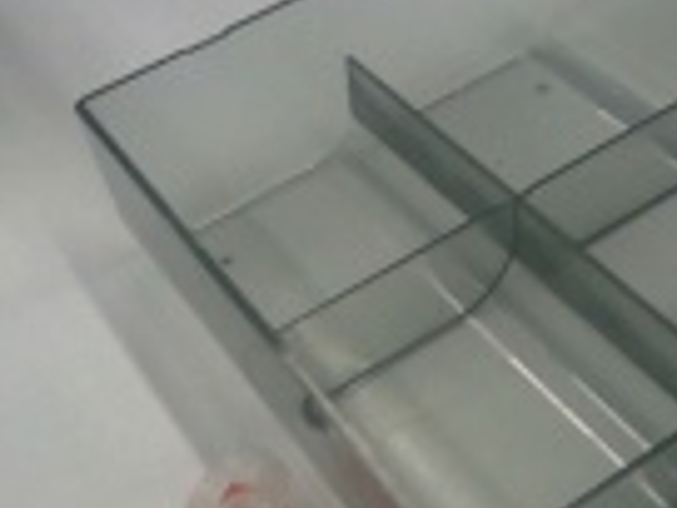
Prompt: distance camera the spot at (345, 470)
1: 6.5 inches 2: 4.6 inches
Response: 1: 6.5 inches

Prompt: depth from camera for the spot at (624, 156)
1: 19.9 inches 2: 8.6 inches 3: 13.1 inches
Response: 2: 8.6 inches

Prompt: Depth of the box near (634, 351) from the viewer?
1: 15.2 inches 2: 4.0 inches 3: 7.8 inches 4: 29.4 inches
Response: 3: 7.8 inches

